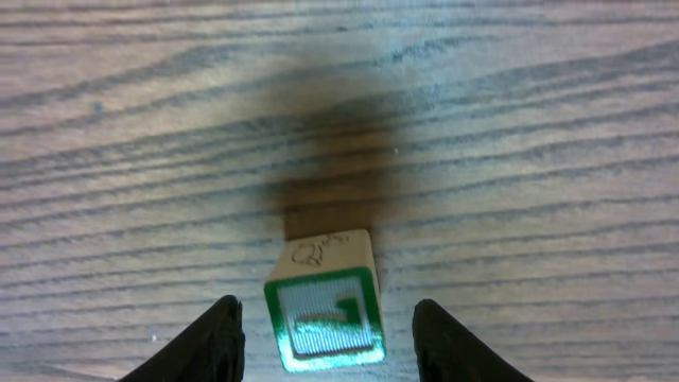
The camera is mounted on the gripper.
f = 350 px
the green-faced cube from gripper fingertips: 10 millimeters
